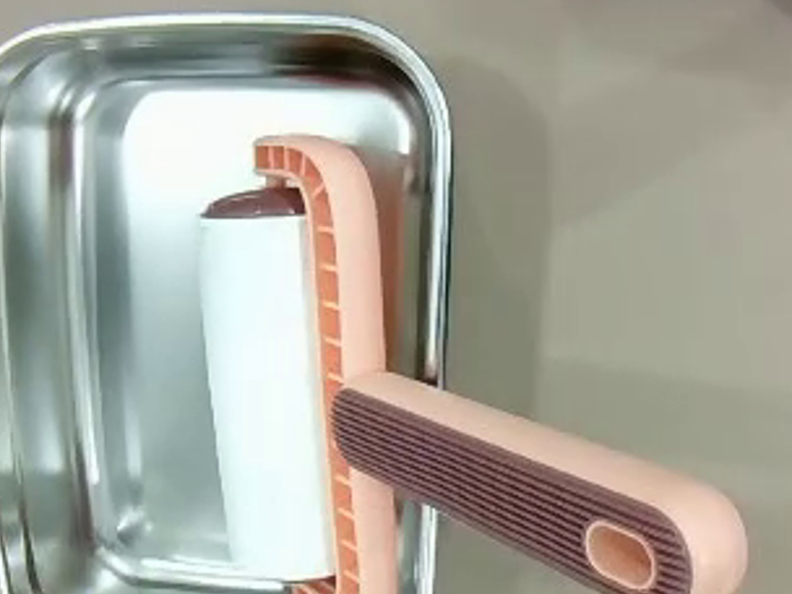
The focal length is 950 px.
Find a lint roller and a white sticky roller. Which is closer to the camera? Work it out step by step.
Lint roller: at (644, 535), depth ≈ 15.7 cm
White sticky roller: at (256, 248), depth ≈ 23.1 cm
Depths: 15.7 < 23.1
Answer: lint roller
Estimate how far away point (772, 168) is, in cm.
26.3
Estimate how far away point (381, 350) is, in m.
0.231
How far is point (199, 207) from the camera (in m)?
0.272
